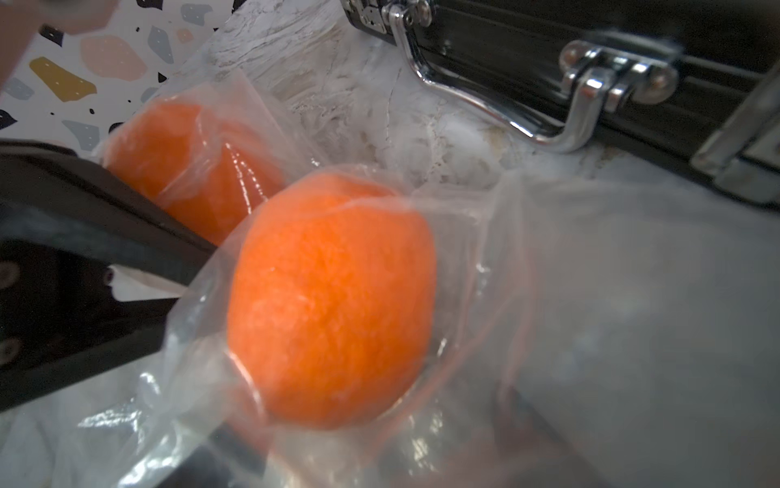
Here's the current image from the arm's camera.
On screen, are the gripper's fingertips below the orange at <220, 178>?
Yes.
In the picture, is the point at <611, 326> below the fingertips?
No.
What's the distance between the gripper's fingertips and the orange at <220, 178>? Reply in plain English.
Straight-line range from the fingertips to the orange at <220, 178>: 104 mm.
